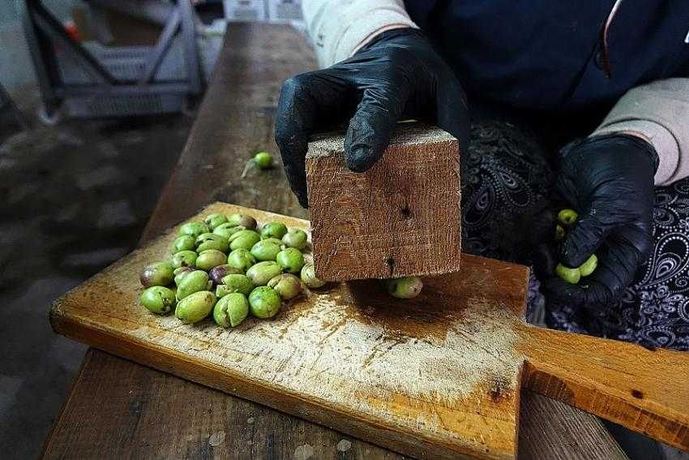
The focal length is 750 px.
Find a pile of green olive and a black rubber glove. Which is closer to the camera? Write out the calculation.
Pile of green olive: at (228, 270), depth ≈ 53.9 cm
Black rubber glove: at (369, 101), depth ≈ 48.6 cm
Depths: 48.6 < 53.9
Answer: black rubber glove
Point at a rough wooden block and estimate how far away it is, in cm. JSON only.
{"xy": [386, 207], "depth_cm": 49.1}
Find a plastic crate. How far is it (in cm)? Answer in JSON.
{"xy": [126, 72], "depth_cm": 169.9}
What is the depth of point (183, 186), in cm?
73.0
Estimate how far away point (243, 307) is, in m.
0.504
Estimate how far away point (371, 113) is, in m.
0.472
